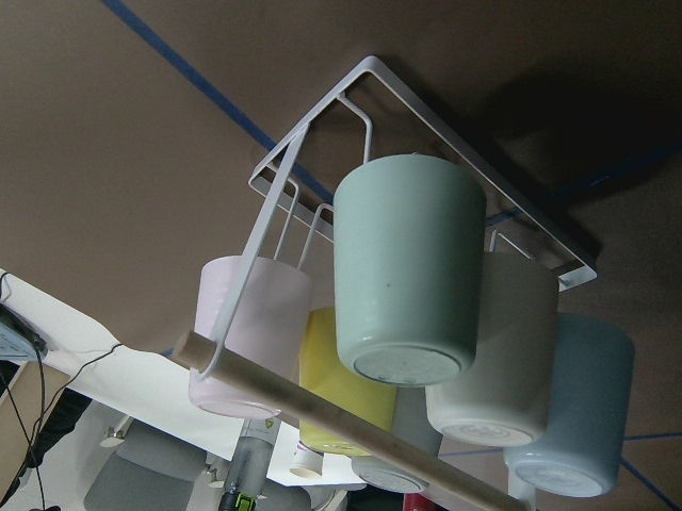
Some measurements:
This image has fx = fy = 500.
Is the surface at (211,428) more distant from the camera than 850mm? yes
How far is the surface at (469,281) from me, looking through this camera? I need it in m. It's 0.203m away.
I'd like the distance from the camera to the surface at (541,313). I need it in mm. 249mm.
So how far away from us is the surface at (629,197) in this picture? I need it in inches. Roughly 12.3in.
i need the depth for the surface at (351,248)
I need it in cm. The surface at (351,248) sits about 21.1cm away.
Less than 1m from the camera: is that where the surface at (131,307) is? yes
